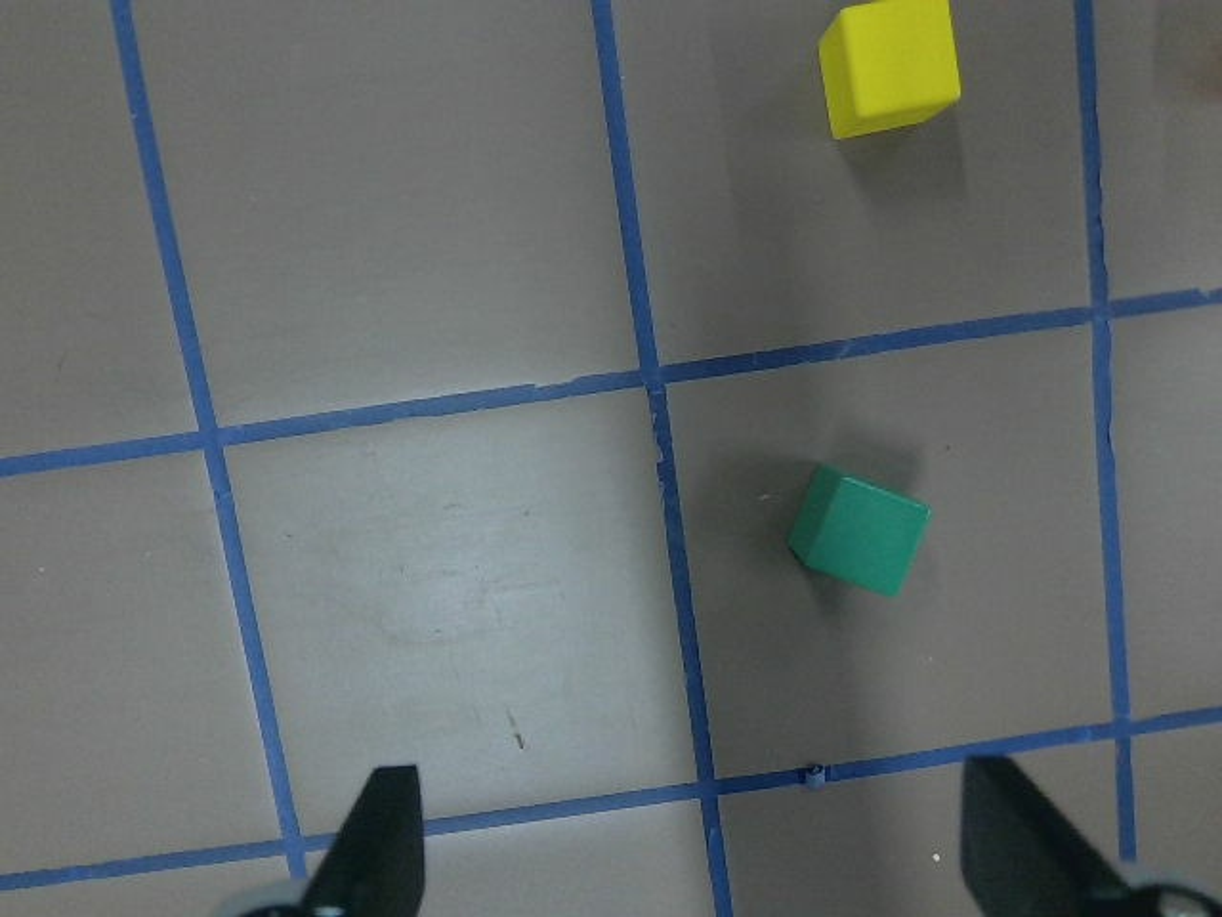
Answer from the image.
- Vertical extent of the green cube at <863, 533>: 5.2 centimeters
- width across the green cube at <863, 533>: 5.9 centimeters
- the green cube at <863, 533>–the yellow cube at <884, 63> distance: 22.1 centimeters
